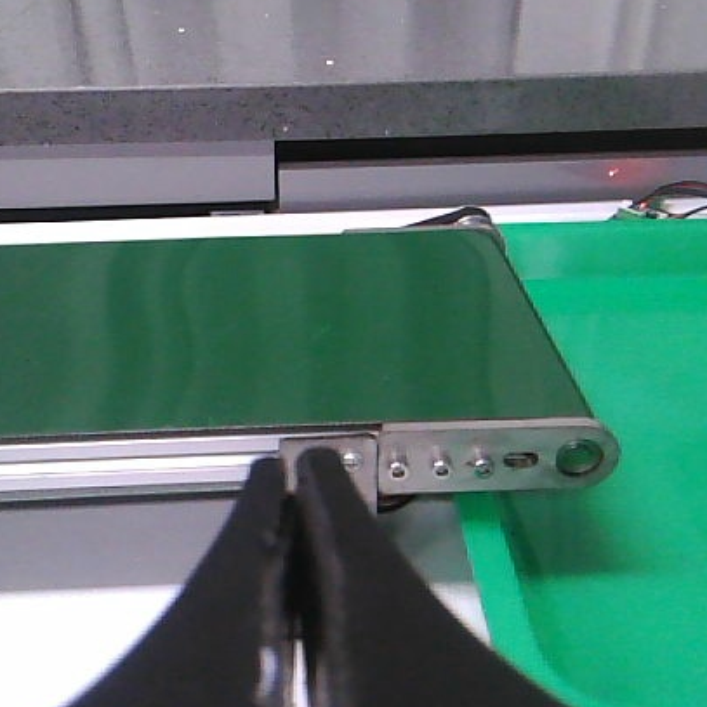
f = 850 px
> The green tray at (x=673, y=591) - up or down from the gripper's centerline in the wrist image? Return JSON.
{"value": "down"}
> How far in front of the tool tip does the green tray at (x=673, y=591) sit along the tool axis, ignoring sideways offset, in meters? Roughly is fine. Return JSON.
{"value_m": 0.15}
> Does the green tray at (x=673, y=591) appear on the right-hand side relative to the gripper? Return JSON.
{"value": true}
